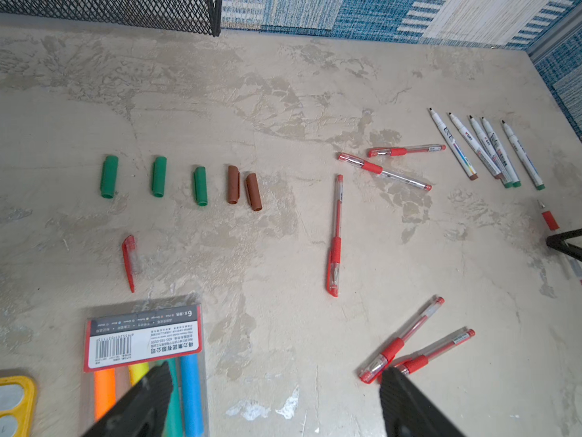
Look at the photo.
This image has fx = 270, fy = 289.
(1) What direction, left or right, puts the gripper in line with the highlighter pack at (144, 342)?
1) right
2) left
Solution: 2
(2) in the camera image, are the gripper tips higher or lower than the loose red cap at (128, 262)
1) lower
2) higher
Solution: 1
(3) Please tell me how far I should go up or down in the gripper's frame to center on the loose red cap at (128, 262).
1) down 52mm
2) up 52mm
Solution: 1
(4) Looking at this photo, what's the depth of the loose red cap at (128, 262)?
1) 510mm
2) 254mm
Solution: 2
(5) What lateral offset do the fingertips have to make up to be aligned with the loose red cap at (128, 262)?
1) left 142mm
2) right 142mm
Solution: 1
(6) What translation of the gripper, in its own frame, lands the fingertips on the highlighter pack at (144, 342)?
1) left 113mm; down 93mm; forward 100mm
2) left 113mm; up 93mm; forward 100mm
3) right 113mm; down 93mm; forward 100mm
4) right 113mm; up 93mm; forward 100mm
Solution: 1
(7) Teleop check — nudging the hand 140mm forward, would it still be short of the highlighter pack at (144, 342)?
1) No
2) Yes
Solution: 1
